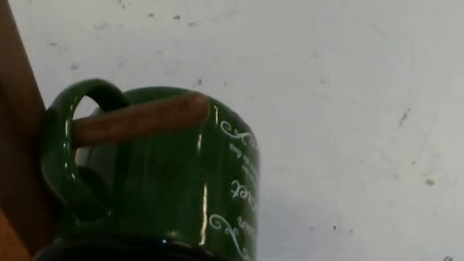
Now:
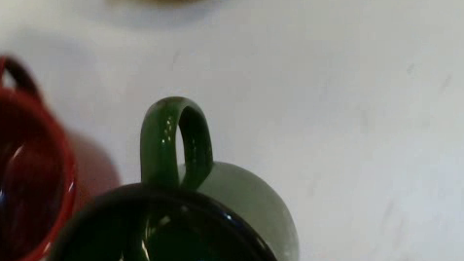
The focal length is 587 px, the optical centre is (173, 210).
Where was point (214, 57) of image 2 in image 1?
out of view
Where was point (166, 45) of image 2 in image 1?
out of view
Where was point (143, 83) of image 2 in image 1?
out of view
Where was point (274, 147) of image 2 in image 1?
out of view
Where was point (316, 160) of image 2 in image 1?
out of view
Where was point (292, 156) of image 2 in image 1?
out of view
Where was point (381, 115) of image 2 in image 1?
out of view
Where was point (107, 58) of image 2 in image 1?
out of view
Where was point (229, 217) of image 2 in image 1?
moved
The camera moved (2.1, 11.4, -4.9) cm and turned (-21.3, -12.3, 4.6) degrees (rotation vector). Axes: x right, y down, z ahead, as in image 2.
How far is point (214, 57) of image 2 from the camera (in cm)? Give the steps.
Same point in image 1: out of view, so can't triangulate
Estimated depth: about 36.5 cm
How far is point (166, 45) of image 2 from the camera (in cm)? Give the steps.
Same point in image 1: out of view, so can't triangulate
Estimated depth: about 37.3 cm
